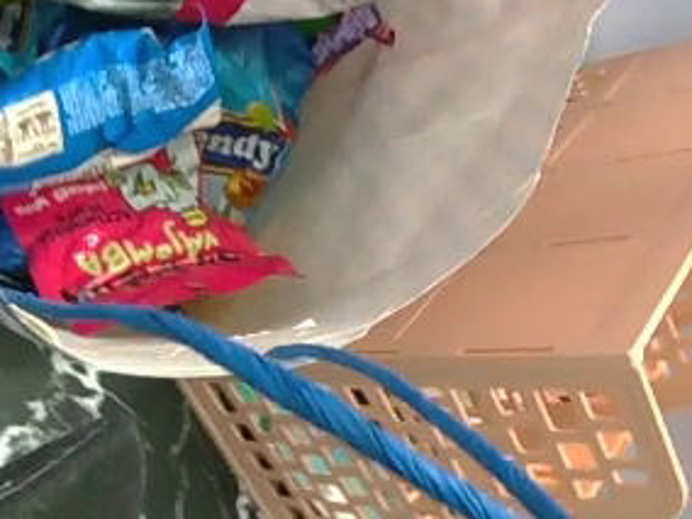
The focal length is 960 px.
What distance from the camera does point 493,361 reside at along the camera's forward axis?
367mm

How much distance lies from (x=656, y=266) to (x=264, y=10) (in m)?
0.183

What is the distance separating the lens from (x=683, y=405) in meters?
0.429

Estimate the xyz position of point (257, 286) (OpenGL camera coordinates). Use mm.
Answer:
(-36, -11, -398)

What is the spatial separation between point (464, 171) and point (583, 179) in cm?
12.7

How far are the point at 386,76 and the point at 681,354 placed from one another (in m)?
0.182

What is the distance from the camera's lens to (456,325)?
0.396m

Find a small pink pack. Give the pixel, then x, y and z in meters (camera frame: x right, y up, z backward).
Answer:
(120, 254), at (-0.081, 0.001, -0.356)

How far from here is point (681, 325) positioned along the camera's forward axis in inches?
16.02

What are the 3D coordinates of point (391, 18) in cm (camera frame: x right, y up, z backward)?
(2.2, 11.0, -44.5)

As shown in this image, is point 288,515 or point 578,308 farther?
point 288,515

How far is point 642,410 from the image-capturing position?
1.103 feet

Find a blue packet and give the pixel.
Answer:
(71, 113)

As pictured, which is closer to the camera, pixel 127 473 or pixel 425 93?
pixel 127 473

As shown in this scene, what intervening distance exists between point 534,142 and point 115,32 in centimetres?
15.2

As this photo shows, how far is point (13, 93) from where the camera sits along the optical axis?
0.322 metres

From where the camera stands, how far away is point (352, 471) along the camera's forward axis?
0.478 m

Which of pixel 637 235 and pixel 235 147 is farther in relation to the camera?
pixel 235 147

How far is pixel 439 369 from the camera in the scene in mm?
388
